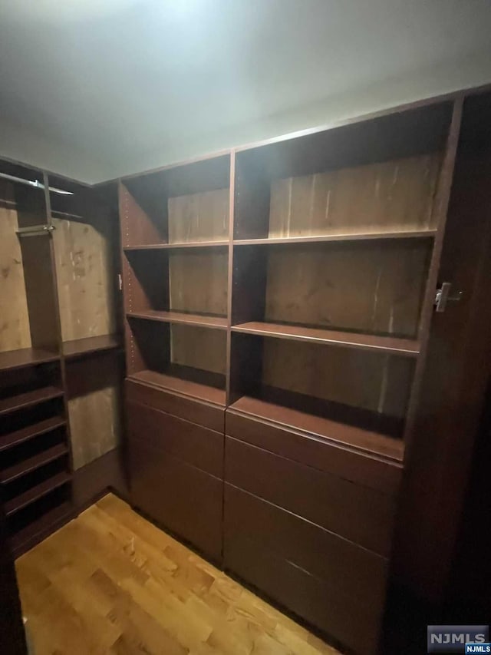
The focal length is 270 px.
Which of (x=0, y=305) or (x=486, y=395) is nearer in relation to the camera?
(x=486, y=395)

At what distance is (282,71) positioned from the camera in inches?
47.4

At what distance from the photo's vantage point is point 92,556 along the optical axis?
1.63 meters

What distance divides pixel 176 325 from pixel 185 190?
0.92 meters

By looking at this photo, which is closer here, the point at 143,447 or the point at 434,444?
the point at 434,444

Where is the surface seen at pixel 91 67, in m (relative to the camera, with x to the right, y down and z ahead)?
(-0.68, -1.15, 1.20)

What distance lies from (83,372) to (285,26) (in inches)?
92.0

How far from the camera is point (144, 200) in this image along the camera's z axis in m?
1.76

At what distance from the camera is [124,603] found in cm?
140

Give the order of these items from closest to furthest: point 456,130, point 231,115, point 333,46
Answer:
point 456,130 → point 333,46 → point 231,115

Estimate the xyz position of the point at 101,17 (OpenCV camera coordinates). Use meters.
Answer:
(-0.50, -1.08, 0.94)

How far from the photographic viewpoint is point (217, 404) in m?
1.44

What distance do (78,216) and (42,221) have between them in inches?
17.4

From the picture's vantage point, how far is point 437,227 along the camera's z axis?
0.89 metres

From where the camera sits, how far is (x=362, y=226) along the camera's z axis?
4.30ft

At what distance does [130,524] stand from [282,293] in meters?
1.87

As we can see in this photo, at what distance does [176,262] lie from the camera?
1902 millimetres

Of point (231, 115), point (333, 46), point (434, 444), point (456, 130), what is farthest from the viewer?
point (231, 115)

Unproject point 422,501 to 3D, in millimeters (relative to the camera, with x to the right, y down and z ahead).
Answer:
(881, 868, 1347)

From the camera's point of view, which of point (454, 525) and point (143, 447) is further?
point (143, 447)

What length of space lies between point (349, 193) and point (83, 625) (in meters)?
2.46

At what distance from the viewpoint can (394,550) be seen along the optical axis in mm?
1468

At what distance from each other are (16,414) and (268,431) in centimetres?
162
